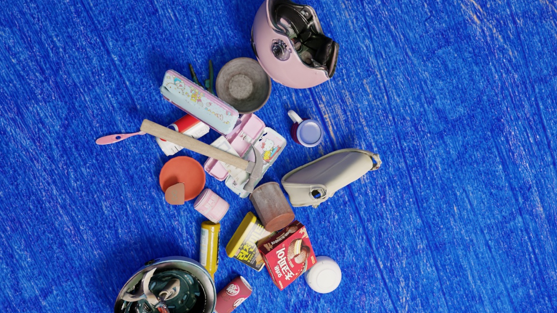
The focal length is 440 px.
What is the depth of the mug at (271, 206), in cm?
120.1
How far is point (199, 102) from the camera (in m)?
1.064
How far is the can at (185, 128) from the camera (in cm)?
116.3
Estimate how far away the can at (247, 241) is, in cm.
122.7
